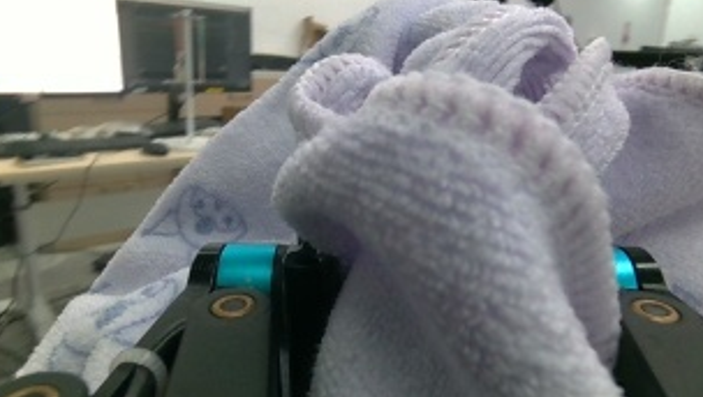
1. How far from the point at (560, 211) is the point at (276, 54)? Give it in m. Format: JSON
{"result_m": 3.12}
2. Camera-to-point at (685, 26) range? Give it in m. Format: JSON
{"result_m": 3.89}
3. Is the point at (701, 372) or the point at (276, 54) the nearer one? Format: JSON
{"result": "point at (701, 372)"}
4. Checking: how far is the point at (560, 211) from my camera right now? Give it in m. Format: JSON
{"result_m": 0.06}
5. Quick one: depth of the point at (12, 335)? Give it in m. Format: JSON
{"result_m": 1.67}
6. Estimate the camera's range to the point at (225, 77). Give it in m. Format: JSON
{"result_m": 2.07}
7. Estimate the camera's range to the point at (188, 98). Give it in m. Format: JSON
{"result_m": 1.77}
